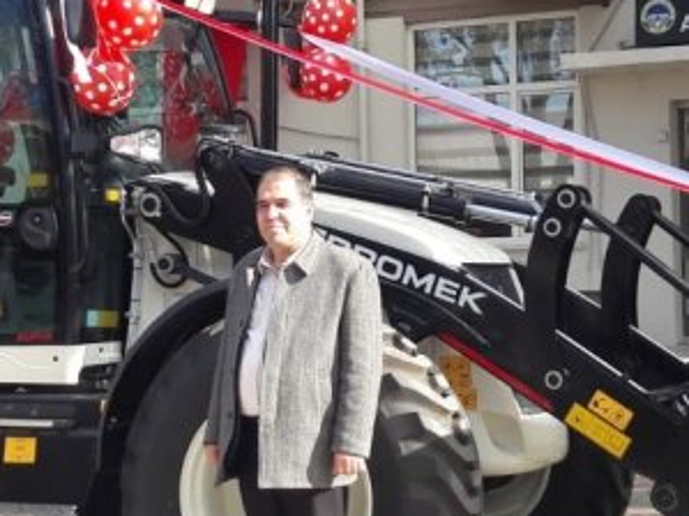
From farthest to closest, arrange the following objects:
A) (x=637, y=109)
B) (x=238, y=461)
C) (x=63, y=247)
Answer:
(x=637, y=109), (x=63, y=247), (x=238, y=461)

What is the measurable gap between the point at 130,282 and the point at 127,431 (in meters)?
0.76

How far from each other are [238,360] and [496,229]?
174 centimetres

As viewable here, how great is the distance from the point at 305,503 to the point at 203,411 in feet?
2.10

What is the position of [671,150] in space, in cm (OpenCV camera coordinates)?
(318, -104, 1767)

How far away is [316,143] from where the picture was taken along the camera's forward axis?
720 inches

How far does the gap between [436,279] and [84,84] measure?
1.58 m

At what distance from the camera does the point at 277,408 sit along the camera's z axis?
5.87 meters

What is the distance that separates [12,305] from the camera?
23.7 ft

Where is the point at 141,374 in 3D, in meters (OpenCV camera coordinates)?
(-0.76, 0.44, 6.70)

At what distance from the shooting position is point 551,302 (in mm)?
6427

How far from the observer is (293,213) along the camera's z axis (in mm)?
5955

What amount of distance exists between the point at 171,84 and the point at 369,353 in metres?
2.24

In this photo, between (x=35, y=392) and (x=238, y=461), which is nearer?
(x=238, y=461)

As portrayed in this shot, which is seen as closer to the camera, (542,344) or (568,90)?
(542,344)

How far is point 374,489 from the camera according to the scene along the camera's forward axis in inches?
242

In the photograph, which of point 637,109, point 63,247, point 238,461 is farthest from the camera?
point 637,109

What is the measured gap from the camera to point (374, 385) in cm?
589

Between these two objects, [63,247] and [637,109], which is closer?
[63,247]

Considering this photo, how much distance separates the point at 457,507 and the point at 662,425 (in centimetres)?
78

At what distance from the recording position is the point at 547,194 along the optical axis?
6565mm

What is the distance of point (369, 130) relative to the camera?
18789 mm

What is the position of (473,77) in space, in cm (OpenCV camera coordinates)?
(132, -186, 1862)
